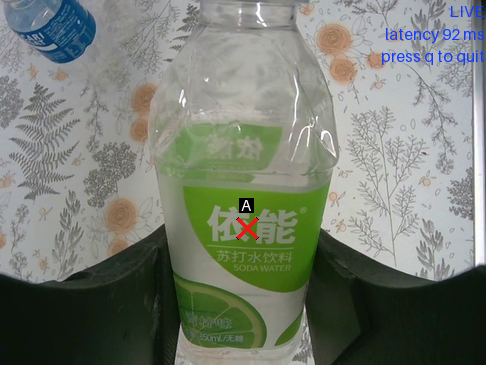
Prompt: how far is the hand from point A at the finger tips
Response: 61 millimetres

